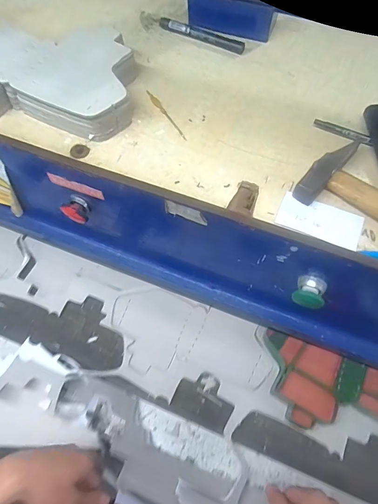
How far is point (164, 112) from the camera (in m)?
0.477
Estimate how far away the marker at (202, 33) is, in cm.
55.3
